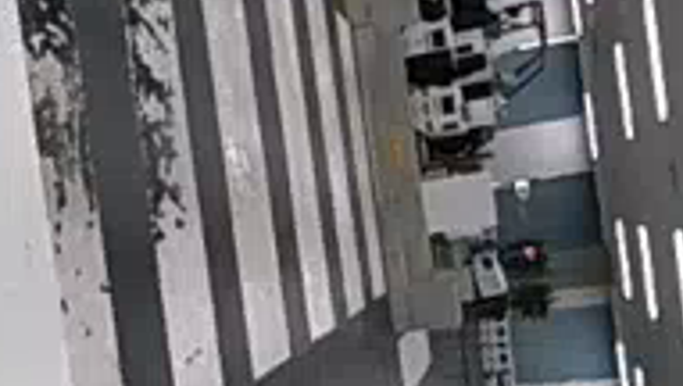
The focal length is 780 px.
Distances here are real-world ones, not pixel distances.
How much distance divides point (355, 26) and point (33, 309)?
620.3cm

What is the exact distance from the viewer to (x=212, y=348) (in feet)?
9.12

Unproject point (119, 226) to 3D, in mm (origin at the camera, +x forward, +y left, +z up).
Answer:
(2236, 656, -100)

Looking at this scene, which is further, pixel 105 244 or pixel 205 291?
pixel 205 291

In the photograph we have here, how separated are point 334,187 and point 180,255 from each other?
2544 millimetres

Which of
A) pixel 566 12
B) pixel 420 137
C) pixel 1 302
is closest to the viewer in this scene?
pixel 1 302

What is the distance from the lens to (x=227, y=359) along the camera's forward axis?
2.89m

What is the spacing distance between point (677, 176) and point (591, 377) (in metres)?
5.00

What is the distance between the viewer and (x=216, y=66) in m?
3.25

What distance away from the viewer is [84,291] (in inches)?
78.38

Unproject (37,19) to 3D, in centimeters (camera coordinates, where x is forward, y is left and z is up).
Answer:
(198.0, 79.2, 45.2)

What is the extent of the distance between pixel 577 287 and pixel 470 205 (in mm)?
4033

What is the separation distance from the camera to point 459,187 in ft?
28.81

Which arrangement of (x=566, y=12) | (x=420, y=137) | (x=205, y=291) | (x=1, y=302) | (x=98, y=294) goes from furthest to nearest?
1. (x=566, y=12)
2. (x=420, y=137)
3. (x=205, y=291)
4. (x=98, y=294)
5. (x=1, y=302)

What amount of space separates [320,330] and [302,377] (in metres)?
0.50

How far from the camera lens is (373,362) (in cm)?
555.4

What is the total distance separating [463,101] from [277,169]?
591.3 cm

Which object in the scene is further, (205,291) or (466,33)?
(466,33)

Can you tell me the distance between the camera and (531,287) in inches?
480.69

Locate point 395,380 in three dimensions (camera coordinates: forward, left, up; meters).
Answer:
(6.311, -0.422, -1.534)

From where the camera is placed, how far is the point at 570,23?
11.66m

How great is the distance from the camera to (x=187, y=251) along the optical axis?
105.98 inches

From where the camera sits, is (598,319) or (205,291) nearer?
(205,291)
